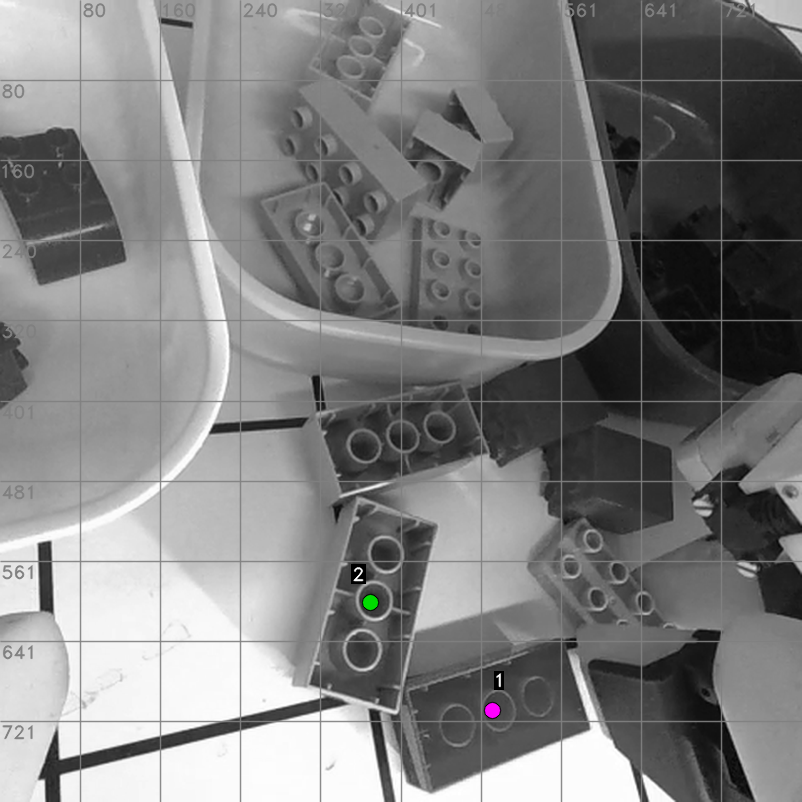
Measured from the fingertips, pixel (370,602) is 133 millimeters away.
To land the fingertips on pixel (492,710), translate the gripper 36 millimeters right, 117 millimeters down and 82 millimeters forward.
